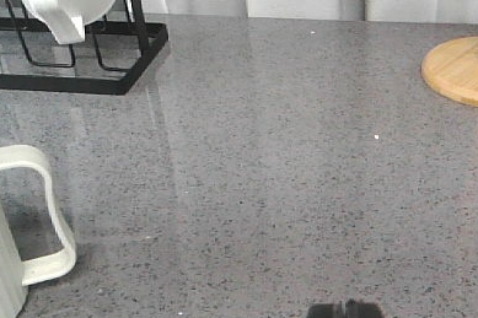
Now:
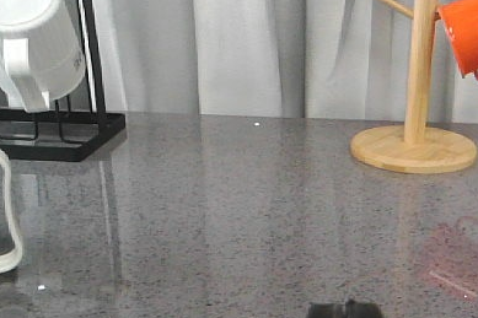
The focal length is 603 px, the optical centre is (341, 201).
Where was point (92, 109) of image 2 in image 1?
[130, 18]
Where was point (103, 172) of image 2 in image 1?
[151, 110]
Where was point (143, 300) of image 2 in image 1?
[210, 310]
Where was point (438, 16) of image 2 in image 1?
out of view
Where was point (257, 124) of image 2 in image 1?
[313, 33]
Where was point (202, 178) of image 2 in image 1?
[258, 120]
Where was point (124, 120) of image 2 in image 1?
[166, 32]
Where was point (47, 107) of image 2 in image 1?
[81, 36]
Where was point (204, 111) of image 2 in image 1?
[252, 13]
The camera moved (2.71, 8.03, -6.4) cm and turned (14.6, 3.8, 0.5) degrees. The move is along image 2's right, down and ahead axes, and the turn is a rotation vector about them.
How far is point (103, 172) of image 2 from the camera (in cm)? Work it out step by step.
Same point in image 1: (151, 110)
Lens distortion: small
With the camera's turn undone = (151, 110) rotated by (-14.6, -3.8, -0.5) degrees = (107, 266)
Shift in y = 266 - 172 = 94 px
Pixels from centre = 266 - 201 = 65 px
Depth = (focal length * move down - pixels from centre * move ahead) / shift = (603 * 8.03 - 65 * (-6.4)) / 94 = (4842.09 - (-416)) / 94 = 5258.09 / 94 = 55.9 cm
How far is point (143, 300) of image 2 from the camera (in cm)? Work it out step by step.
Same point in image 1: (210, 310)
Lens distortion: small
With the camera's turn undone = (210, 310) rotated by (-14.6, -3.8, -0.5) degrees = (156, 485)
Shift in y = 485 - 300 = 185 px
Pixels from centre = 485 - 201 = 284 px
Depth = (focal length * move down - pixels from centre * move ahead) / shift = (603 * 8.03 - 284 * (-6.4)) / 185 = (4842.09 - (-1817.6)) / 185 = 6659.69 / 185 = 36.0 cm
